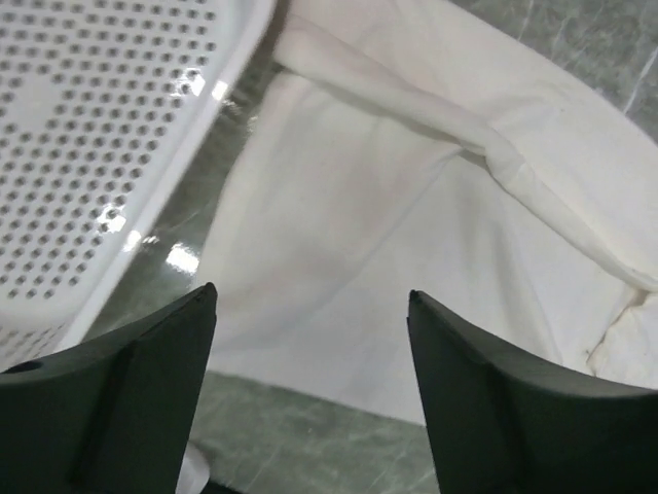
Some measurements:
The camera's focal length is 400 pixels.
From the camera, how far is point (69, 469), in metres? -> Somewhere near 0.069m.
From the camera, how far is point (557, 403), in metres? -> Somewhere near 0.052m.
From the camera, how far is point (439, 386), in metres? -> Somewhere near 0.108m.
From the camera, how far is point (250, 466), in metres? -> Somewhere near 0.357m.
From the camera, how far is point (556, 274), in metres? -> Somewhere near 0.367m.
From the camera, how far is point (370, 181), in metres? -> Somewhere near 0.327m.
